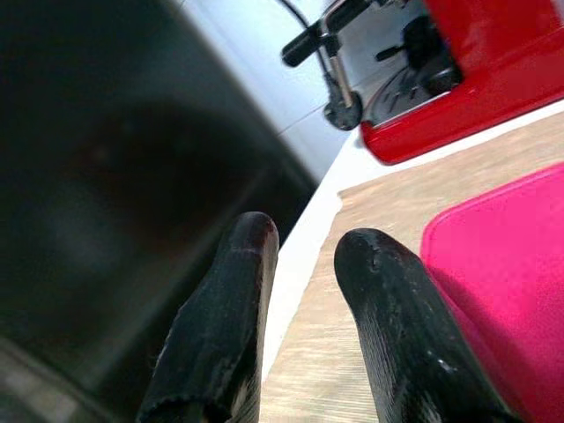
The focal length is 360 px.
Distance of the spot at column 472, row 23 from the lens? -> ~26.2 centimeters
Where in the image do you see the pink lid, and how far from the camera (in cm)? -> column 493, row 282, 11.3 centimeters
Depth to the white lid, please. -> There isn't a white lid in this view.
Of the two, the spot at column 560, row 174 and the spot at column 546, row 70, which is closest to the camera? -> The spot at column 560, row 174
